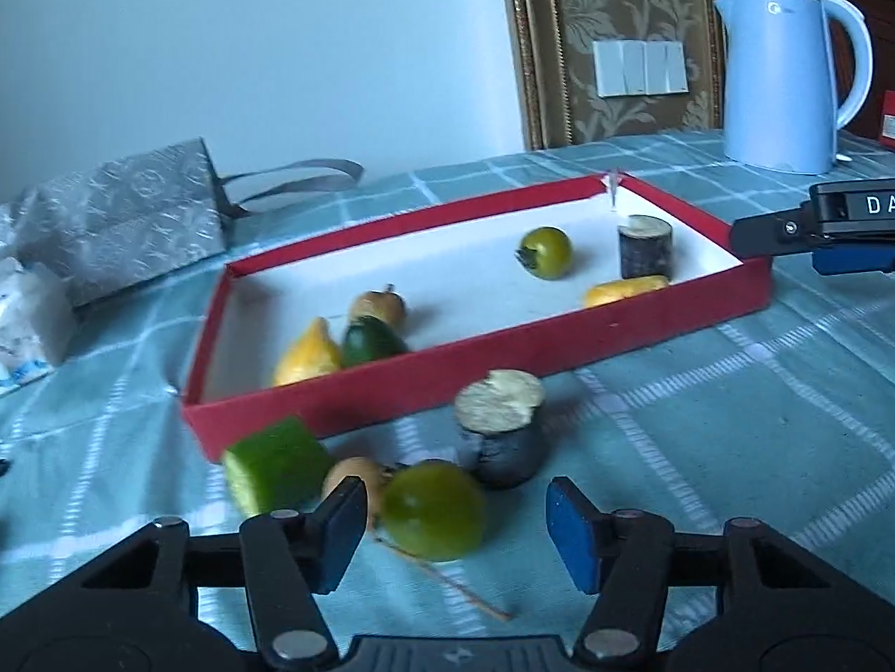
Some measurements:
> Going straight to the blue kettle from the green tomato @ (546, 251), does the wrist move toward the image's right or left side?
right
> Once the photo is flipped top to bottom, which side of the frame holds the checked teal cloth @ (747, 428), left or right?
right
> Which would a vertical shutter slit moving right-to-left across the frame expose first, the green round fruit @ (435, 511) or the blue kettle?
the blue kettle
> Using a depth slice that isolates whichever of the blue kettle and the green round fruit @ (435, 511) is nearer, would the slice contain the green round fruit @ (435, 511)?
yes
> If the checked teal cloth @ (747, 428) were pushed directly away from the centre of the photo, which way would it move in the image, left or right?
right
> To blur out the part of the grey gift bag @ (130, 219) for privacy, which half of the image should I blur, left or right?
left
